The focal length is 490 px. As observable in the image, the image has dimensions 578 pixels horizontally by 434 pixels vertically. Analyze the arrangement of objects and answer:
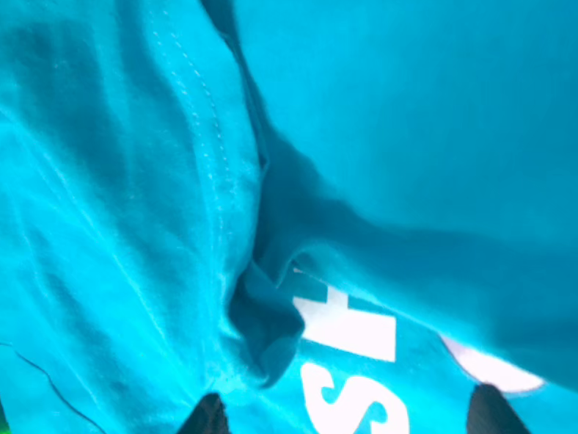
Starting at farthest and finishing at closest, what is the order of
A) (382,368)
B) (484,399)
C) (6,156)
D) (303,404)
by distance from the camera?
(6,156) → (303,404) → (382,368) → (484,399)

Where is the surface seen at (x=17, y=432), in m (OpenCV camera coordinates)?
(-0.137, 0.101, 0.288)

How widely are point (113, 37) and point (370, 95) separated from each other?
0.069 meters

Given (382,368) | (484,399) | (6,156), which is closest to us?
(484,399)

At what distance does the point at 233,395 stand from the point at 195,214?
0.194 ft

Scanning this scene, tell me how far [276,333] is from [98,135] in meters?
0.068

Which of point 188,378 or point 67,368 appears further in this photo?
point 67,368

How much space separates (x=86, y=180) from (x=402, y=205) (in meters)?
0.086

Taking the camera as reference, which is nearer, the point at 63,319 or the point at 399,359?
the point at 399,359

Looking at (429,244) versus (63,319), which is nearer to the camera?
(429,244)

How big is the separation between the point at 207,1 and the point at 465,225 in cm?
7.5

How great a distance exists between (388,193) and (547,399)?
55 mm

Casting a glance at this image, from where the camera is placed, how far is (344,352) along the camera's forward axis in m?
0.138

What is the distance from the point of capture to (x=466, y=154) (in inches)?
3.80

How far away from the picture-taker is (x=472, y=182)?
99 mm

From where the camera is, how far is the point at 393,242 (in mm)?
114

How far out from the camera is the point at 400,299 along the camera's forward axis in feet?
0.378

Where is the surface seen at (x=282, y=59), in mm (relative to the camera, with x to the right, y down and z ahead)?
(-1, -33, 107)

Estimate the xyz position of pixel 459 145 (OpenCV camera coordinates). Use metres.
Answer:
(0.035, -0.014, 0.096)

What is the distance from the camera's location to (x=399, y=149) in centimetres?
10.3

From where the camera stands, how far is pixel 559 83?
82 millimetres

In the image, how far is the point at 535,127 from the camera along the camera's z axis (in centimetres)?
8.8

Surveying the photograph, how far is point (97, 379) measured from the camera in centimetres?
20.4
